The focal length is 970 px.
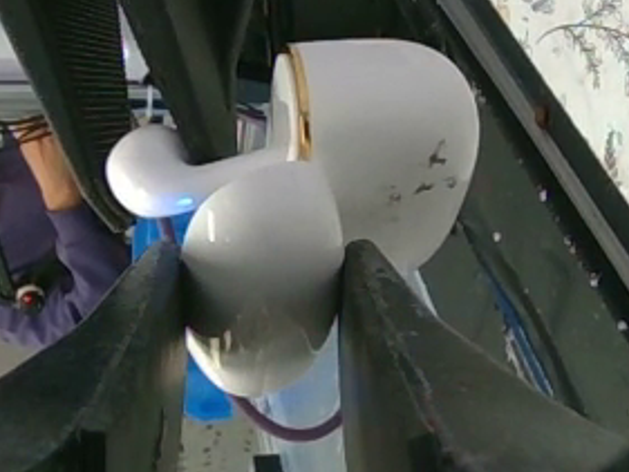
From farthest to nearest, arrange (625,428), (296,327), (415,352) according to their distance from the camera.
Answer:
(625,428) > (296,327) > (415,352)

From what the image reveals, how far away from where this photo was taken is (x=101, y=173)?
0.508 ft

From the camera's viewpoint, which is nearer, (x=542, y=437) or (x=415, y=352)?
(x=542, y=437)

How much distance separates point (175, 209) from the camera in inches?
5.96

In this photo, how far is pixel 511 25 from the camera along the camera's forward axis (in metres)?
0.429

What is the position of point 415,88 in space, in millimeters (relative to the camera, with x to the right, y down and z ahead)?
(15, -22, 142)

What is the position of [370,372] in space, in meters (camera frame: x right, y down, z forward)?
(0.005, 0.013, 0.099)

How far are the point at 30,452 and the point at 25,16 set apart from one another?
10.0cm

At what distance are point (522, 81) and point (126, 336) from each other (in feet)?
1.159

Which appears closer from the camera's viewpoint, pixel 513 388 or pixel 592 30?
pixel 513 388

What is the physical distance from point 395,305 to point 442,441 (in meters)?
0.038

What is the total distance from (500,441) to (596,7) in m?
0.318

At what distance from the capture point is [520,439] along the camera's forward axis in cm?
7.5

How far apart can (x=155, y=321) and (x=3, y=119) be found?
0.874m

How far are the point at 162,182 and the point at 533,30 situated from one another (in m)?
0.298

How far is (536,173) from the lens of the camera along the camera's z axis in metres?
0.417

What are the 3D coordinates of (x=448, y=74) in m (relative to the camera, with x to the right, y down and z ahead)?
(0.020, -0.024, 0.145)

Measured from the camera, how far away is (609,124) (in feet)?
1.181

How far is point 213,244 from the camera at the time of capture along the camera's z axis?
12.8cm

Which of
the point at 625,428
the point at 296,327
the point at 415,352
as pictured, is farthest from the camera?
the point at 625,428

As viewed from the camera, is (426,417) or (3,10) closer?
(426,417)

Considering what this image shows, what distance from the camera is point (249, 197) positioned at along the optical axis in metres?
0.126

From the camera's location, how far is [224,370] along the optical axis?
0.450 feet
